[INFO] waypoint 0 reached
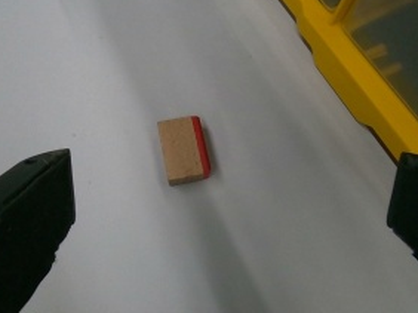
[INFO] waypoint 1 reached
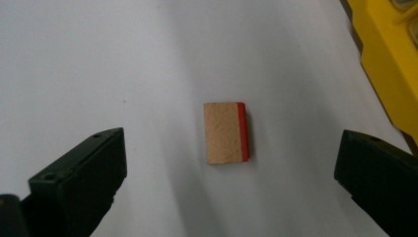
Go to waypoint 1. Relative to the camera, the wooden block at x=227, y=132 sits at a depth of one hundred twenty-two millimetres.
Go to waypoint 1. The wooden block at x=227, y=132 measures twenty-five millimetres across.
